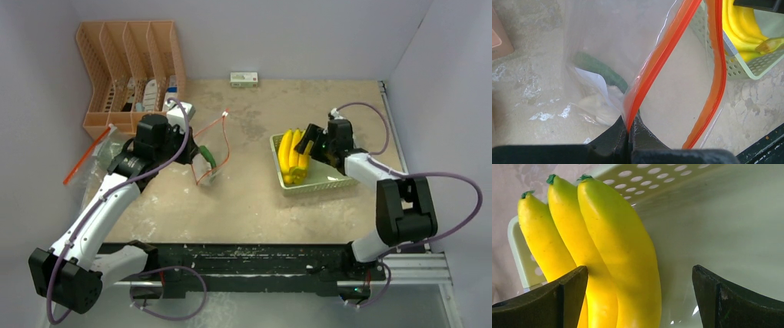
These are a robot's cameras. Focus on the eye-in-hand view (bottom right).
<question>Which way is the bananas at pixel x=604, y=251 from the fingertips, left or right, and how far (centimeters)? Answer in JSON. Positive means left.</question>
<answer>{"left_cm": 2.3}</answer>
